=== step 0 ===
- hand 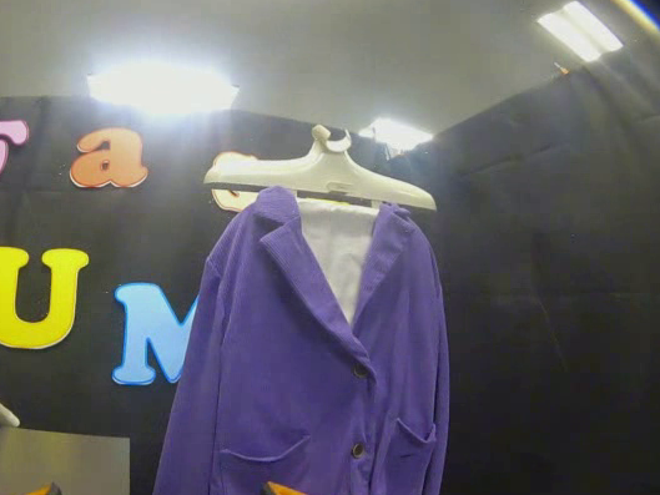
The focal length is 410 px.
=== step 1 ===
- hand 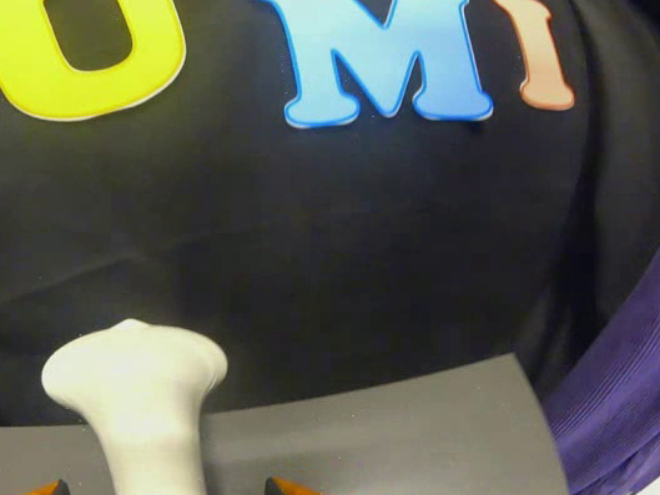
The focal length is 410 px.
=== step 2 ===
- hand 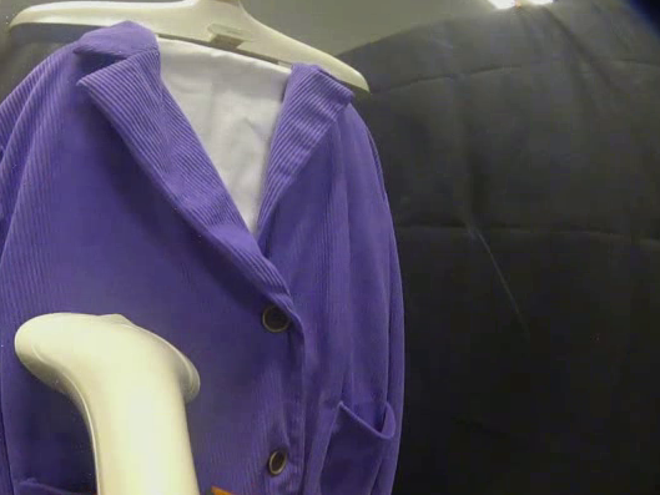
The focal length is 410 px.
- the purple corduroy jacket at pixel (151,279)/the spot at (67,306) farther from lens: the purple corduroy jacket at pixel (151,279)
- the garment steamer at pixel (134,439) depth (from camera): 10 cm
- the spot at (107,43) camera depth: 24 cm
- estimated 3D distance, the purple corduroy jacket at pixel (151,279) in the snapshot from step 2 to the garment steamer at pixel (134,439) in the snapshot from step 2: 15 cm
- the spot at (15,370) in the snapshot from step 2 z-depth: 17 cm
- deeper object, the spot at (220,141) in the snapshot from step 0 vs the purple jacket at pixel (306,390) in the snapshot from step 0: the spot at (220,141) in the snapshot from step 0
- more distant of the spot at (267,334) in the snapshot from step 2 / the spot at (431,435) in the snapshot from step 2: the spot at (431,435) in the snapshot from step 2
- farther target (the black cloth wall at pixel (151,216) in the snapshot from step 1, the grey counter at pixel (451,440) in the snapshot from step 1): the black cloth wall
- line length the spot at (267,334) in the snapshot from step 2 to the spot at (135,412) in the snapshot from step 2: 16 cm
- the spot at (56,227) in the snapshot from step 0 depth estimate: 91 cm
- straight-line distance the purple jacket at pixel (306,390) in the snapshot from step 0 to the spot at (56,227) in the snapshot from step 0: 86 cm
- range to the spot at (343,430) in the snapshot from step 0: 49 cm
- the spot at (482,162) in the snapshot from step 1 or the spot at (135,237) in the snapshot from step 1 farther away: the spot at (482,162) in the snapshot from step 1
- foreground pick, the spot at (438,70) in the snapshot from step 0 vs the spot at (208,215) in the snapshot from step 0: the spot at (208,215) in the snapshot from step 0
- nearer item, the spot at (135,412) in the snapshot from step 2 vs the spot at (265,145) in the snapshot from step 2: the spot at (135,412) in the snapshot from step 2
